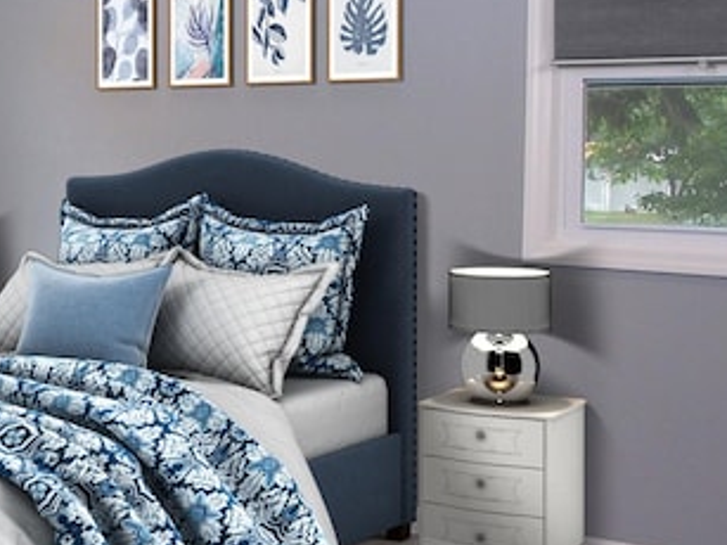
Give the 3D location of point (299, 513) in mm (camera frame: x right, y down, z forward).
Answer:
(-165, 618, 3622)

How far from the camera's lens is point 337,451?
4.46m

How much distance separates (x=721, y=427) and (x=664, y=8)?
128 centimetres

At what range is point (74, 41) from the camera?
5.61m

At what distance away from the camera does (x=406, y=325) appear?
15.8ft

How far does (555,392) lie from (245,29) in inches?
69.0

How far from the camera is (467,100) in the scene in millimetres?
4754

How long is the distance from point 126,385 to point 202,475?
0.41 metres

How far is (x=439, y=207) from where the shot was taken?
15.8 ft

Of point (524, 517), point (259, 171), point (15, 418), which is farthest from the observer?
point (259, 171)

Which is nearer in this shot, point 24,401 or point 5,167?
point 24,401

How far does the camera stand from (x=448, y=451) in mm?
4410

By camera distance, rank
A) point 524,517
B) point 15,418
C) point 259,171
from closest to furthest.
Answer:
1. point 15,418
2. point 524,517
3. point 259,171

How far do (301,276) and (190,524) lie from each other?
4.34 feet

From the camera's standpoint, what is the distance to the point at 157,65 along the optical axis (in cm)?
539

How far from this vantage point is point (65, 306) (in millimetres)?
4338

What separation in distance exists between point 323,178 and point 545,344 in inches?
38.6

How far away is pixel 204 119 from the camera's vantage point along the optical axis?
5310mm

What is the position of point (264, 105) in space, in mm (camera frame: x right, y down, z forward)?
(-366, -615, 5167)

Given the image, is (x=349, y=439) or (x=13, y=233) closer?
(x=349, y=439)

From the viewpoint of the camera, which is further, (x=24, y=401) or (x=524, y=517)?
(x=524, y=517)

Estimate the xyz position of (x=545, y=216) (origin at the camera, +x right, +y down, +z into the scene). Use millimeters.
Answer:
(585, -180, 4624)

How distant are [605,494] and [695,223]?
0.90 m
